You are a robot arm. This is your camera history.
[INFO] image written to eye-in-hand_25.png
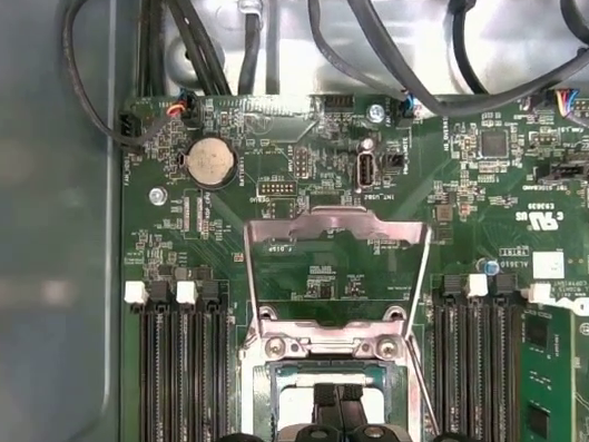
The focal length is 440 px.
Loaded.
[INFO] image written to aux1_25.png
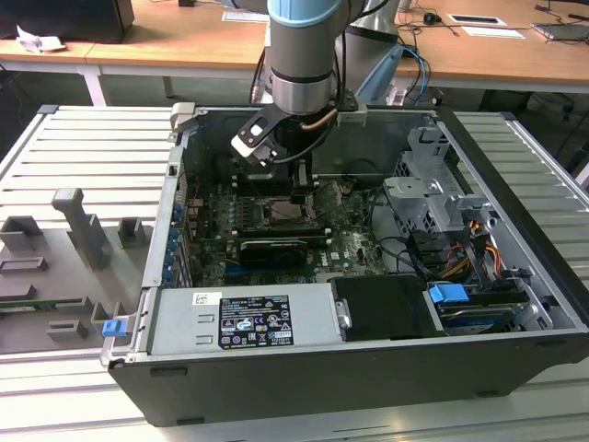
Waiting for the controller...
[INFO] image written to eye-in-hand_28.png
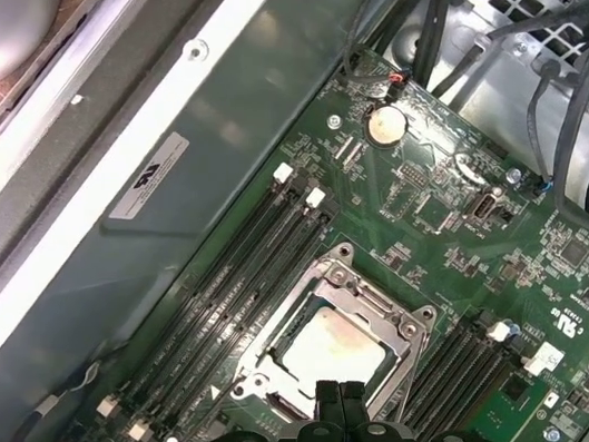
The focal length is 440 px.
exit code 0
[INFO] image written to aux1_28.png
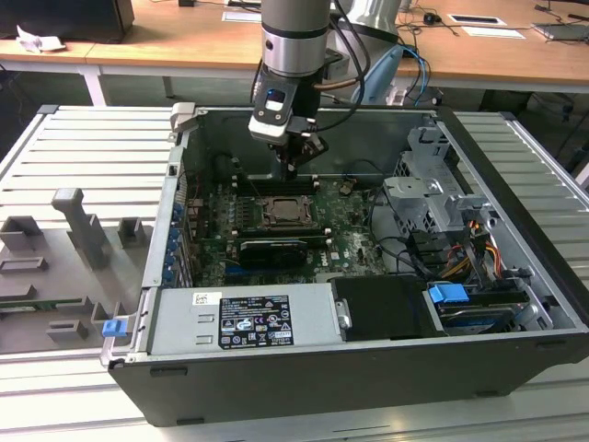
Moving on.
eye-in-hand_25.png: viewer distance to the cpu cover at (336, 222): 0.188 metres
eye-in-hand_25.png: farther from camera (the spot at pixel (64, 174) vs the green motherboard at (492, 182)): The green motherboard at (492, 182)
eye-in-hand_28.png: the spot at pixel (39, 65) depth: 0.266 metres
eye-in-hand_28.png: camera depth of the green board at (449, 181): 0.235 metres
